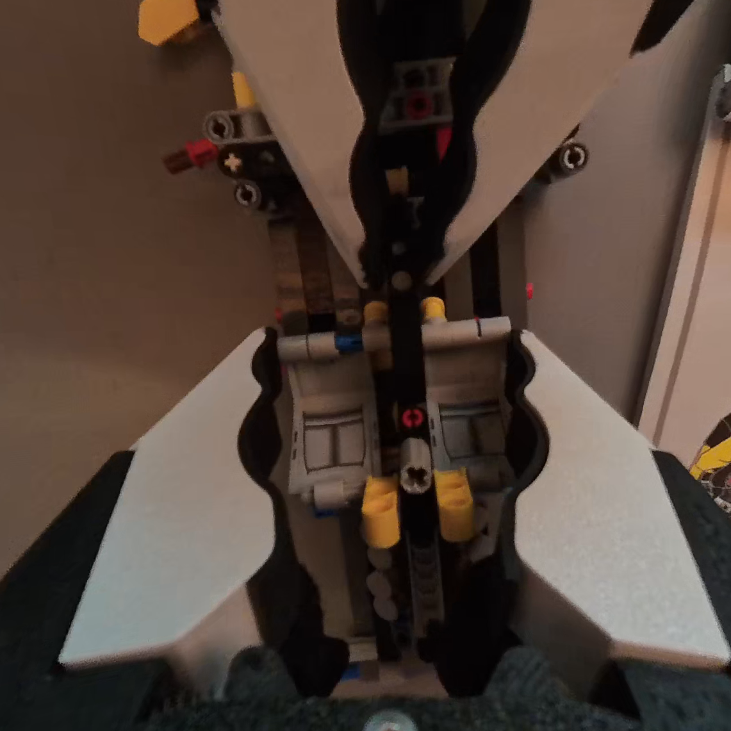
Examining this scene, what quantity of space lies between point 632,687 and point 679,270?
13.0cm

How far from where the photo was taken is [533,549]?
7.1 cm

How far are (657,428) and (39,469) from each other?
0.204 m

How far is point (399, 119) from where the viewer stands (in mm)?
127

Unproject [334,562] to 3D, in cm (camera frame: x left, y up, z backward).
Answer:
(1.0, -7.0, -17.9)

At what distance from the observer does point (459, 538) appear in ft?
0.341

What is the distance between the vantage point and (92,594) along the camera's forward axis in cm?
6.9

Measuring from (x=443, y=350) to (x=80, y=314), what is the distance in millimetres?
114

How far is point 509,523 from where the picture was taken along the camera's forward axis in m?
0.076

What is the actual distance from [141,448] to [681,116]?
16.3 centimetres

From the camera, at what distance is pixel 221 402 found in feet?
0.346

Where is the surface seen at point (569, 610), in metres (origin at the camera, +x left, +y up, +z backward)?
(-0.026, -0.031, -0.062)

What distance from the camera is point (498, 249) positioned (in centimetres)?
14.5

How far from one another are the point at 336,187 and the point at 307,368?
0.058 meters

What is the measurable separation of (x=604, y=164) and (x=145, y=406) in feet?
0.523

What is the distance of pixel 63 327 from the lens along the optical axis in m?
0.170

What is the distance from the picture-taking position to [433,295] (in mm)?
145

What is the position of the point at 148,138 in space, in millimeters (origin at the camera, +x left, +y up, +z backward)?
(62, 64, -156)
